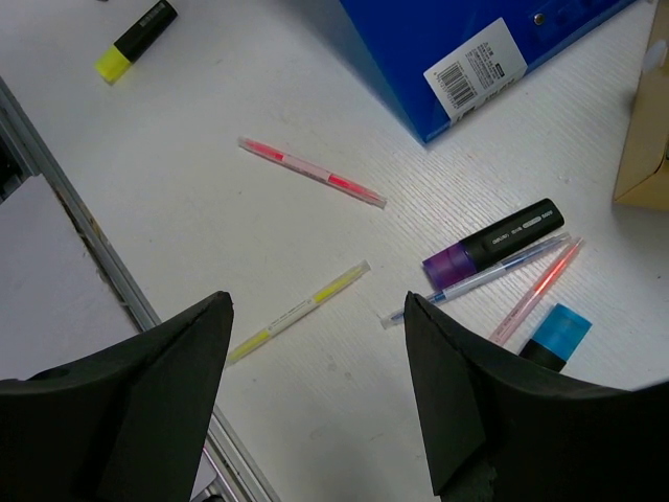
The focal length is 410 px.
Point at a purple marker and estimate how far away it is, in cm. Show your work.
Pixel: (507, 235)
Opposite edges: (430, 277), (557, 210)
Apparent size = sqrt((557 - 430)^2 + (277 - 210)^2) = 144 px
Physical size: about 10.4 cm
Depth = focal length * physical size / apparent size = 410 * 10.4 / 144 = 29.6 cm
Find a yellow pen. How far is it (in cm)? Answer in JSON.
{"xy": [356, 272], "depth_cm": 33.8}
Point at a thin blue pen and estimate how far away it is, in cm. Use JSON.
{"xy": [539, 250], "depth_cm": 30.3}
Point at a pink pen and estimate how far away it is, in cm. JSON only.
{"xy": [317, 173], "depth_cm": 35.8}
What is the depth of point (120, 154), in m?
0.425
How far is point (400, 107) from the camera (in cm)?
35.4
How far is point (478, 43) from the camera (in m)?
0.321
